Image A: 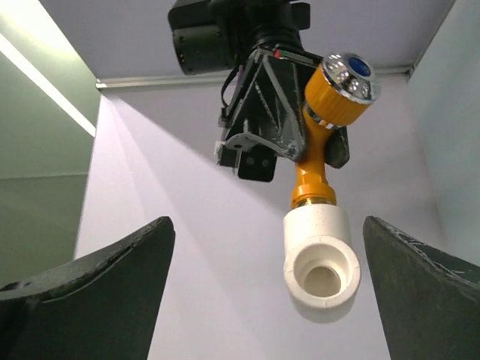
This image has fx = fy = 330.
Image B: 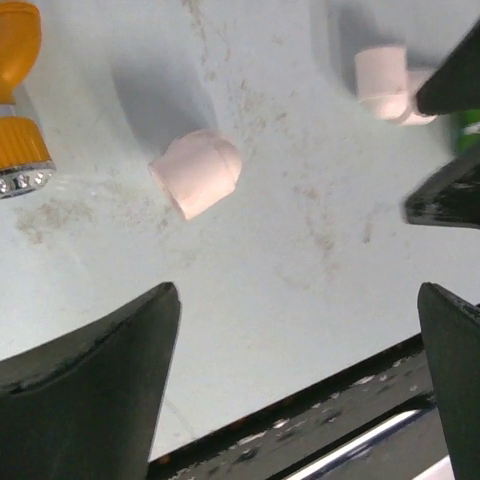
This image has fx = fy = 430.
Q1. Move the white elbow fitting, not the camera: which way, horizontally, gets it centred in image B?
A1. left

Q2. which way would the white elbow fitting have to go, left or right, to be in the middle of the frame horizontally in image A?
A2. left

